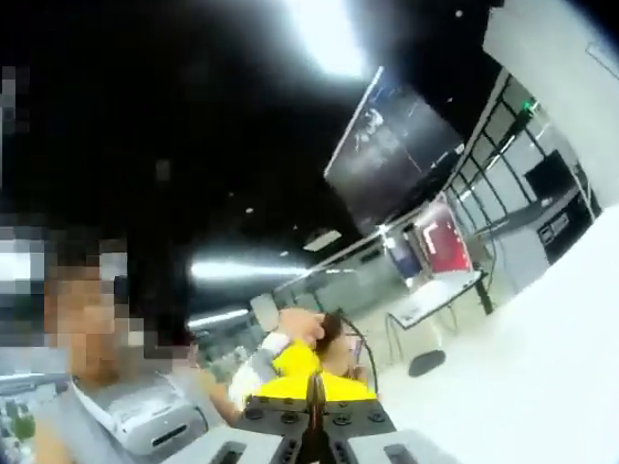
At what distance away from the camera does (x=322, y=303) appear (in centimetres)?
496.9

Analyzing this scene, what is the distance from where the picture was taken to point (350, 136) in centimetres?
80.4

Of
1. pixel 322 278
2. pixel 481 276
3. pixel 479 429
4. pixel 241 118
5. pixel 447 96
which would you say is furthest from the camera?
pixel 322 278

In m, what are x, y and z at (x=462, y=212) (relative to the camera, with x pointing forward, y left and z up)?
(4.941, -3.782, 0.609)

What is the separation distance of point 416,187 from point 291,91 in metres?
1.749

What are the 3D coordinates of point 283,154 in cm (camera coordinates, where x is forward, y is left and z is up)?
(260.9, 30.0, 91.0)

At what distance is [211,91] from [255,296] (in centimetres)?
447.0

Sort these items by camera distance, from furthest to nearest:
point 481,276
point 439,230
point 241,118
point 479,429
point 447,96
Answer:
1. point 447,96
2. point 241,118
3. point 439,230
4. point 481,276
5. point 479,429

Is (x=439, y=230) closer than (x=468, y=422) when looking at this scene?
No

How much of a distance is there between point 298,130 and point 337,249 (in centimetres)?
348.9

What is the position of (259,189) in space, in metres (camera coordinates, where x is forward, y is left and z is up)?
(2.976, 0.650, 0.563)

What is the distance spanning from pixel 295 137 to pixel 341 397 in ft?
8.598

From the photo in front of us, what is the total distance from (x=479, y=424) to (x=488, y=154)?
16.020 feet

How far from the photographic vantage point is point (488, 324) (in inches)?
17.54

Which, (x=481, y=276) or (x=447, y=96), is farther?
(x=447, y=96)

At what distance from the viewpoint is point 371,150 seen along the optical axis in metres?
0.746

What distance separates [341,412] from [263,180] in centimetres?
294.5

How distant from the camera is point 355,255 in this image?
213.08 inches

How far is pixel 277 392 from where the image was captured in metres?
0.078

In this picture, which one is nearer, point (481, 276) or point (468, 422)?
point (468, 422)

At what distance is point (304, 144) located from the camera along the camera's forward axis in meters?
2.595

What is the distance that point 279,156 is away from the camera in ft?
8.584

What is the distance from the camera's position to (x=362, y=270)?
5.254 m
